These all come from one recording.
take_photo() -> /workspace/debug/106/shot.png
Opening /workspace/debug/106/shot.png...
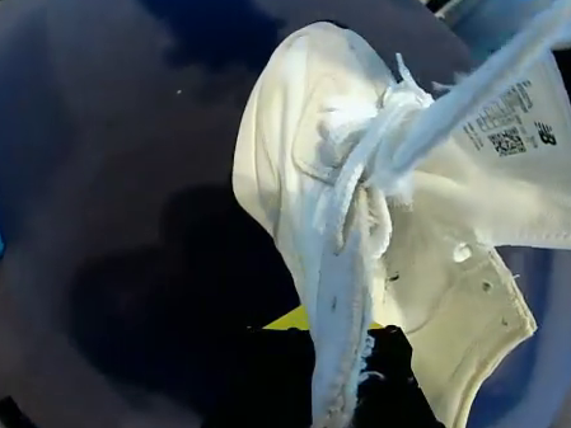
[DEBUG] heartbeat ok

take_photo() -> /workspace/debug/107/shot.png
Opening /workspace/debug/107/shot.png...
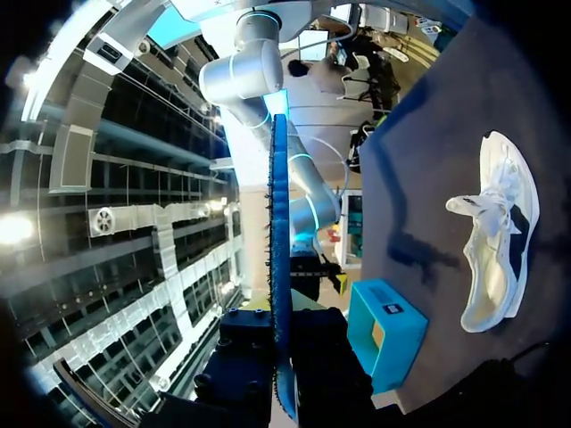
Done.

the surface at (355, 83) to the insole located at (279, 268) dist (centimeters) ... 210.8
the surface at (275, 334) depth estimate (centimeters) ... 6.9
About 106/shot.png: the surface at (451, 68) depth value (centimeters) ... 27.9
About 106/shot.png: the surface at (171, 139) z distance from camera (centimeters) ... 20.4
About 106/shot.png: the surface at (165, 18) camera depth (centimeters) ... 21.7
